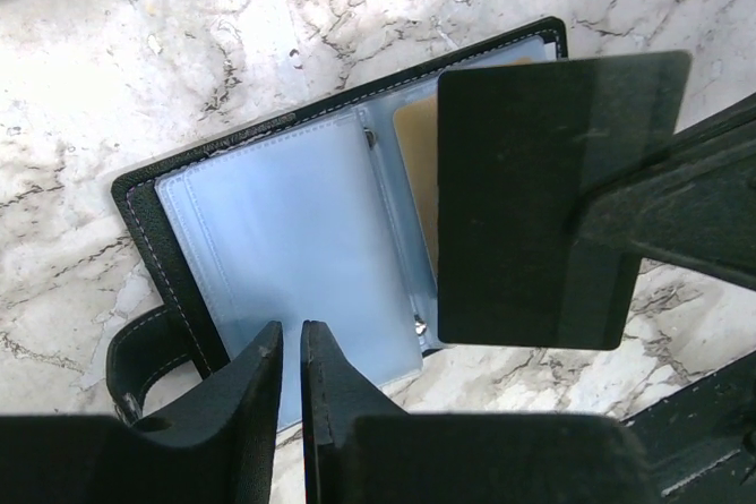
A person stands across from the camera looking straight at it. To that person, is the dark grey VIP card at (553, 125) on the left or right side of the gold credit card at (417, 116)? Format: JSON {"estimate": "left"}
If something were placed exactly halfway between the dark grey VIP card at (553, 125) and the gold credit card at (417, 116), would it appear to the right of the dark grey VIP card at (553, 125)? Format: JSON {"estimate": "no"}
